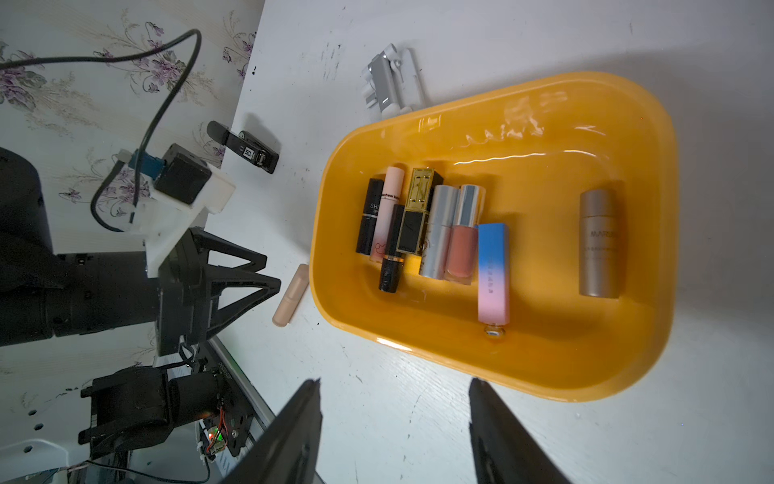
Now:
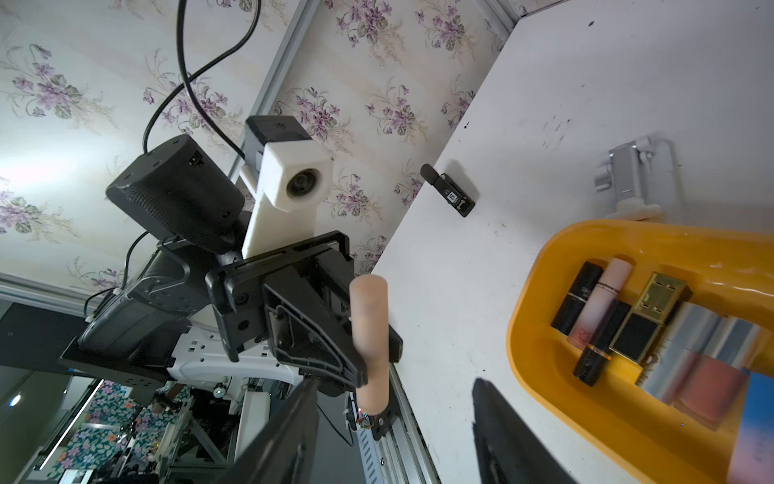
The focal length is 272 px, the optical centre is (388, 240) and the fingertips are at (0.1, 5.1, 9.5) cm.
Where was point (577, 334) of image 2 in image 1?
[375, 250]
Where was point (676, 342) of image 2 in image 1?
[436, 223]
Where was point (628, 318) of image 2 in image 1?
[404, 217]
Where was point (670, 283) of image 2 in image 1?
[425, 174]
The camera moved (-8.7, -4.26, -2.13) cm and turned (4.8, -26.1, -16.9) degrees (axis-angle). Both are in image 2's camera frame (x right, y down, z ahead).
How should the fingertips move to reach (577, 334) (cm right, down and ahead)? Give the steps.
In image 1: (375, 250)
Lens distortion: small
Corrected for the turn = (375, 250) rotated by (-4.8, 26.1, 16.9) degrees = (498, 290)
Shift in x = 498 - 577 = -79 px
Pixels from centre = 498 - 388 = 110 px
Depth = (focal length * move right - pixels from centre * move ahead) / shift = (272 * (-8.7) - 110 * (-2.13)) / (-79) = (-2366.4 - (-234.3)) / (-79) = -2132.1 / (-79) = 27.0 cm
Right of the camera ≈ 18.7 cm
Down from the camera ≈ 8.8 cm
From the fingertips = (right, down, depth) - fingertips = (18.7, 8.8, 27.0) - (0.1, 5.1, 9.5) = (18.6, 3.7, 17.5) cm
Would closing now pinch that exact spot? no
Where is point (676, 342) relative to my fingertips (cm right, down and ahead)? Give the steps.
In image 1: (436, 223)
Lens distortion: small
Corrected for the turn = (436, 223) rotated by (-4.8, 26.1, 16.9) degrees = (584, 284)
Shift in x = 584 - 676 = -92 px
Pixels from centre = 584 - 388 = 196 px
Depth = (focal length * move right - pixels from centre * move ahead) / shift = (272 * (-8.7) - 196 * (-2.13)) / (-92) = (-2366.4 - (-417.48)) / (-92) = -1948.92 / (-92) = 21.2 cm
Right of the camera ≈ 22.5 cm
Down from the camera ≈ 7.5 cm
From the fingertips = (right, down, depth) - fingertips = (22.5, 7.5, 21.2) - (0.1, 5.1, 9.5) = (22.4, 2.4, 11.7) cm
Would closing now pinch that exact spot? no
